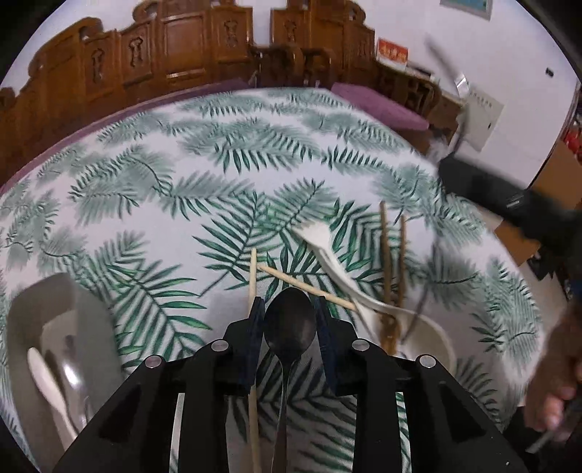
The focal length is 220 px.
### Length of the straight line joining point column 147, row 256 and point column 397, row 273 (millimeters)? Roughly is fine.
around 236 millimetres

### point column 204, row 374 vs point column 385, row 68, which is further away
point column 385, row 68

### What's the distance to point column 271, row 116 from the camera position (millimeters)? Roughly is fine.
around 371 millimetres

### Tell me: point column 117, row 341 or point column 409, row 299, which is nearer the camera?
point column 117, row 341

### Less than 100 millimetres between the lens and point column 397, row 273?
no

